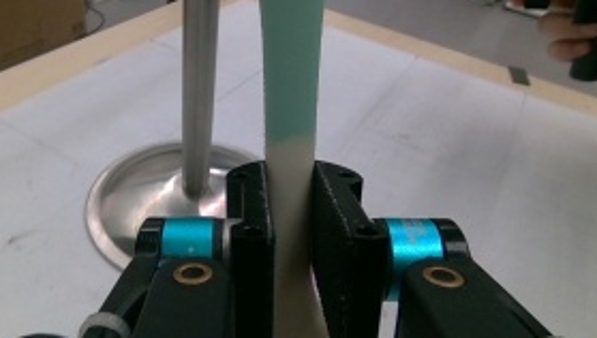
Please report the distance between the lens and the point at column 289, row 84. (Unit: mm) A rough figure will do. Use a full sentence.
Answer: Measured from the camera, the point at column 289, row 84 is 91 millimeters away.
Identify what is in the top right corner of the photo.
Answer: It is part of a person's hand holding a dark object.
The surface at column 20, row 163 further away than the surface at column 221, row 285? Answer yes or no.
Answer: Yes.
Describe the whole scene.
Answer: A black gripper with bright blue joints is holding a long, flat item that is green at the top and off-white lower down. Behind it, a metal pole on a round, shiny base stands on a white surface with a wood-coloured edge. Part of a person's hand holding something dark shows in the top right corner.
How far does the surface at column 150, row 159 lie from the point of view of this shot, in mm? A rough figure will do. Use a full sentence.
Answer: The depth of the surface at column 150, row 159 is 348 millimeters.
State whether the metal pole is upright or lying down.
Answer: Upright
